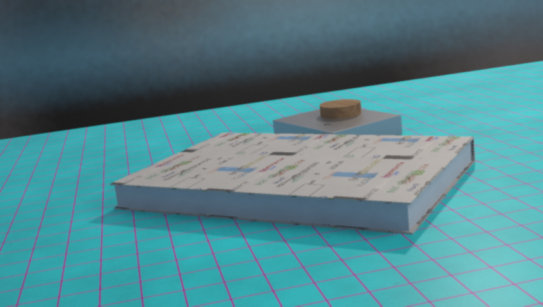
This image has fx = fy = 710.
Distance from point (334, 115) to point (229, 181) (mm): 164 mm
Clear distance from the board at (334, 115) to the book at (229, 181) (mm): 9 mm
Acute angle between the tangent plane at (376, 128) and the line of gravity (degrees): 0°
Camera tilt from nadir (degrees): 76°
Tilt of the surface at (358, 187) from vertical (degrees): 90°
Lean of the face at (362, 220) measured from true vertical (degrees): 0°
